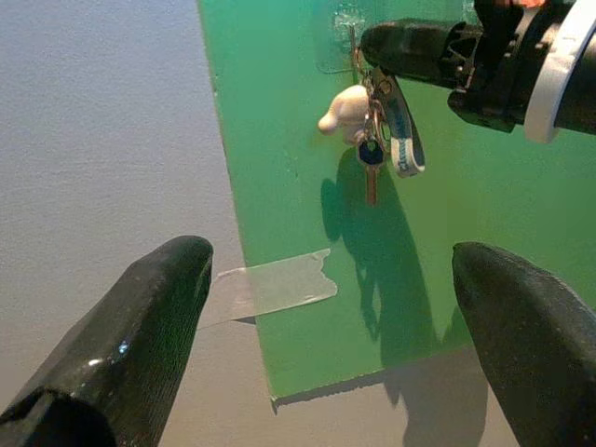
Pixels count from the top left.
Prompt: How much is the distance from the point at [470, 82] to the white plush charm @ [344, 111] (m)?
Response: 0.082 meters.

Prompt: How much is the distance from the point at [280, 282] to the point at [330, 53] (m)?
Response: 0.182 meters.

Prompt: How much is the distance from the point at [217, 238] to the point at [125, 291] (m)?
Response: 0.229 meters.

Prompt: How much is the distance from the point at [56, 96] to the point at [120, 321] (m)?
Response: 0.240 meters.

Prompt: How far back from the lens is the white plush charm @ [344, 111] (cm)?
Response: 24.5 centimeters.

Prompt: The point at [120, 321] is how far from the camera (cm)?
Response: 6.3 centimeters.

